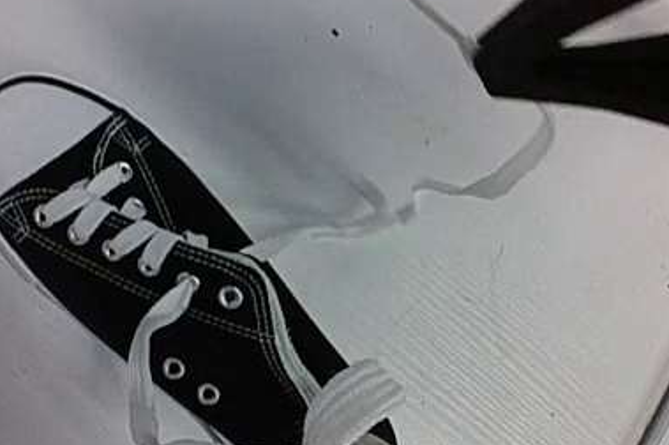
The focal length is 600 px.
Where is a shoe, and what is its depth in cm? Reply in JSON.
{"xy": [90, 205], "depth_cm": 23.0}
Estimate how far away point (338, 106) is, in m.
0.327
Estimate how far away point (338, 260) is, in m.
0.298
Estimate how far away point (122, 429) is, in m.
0.245
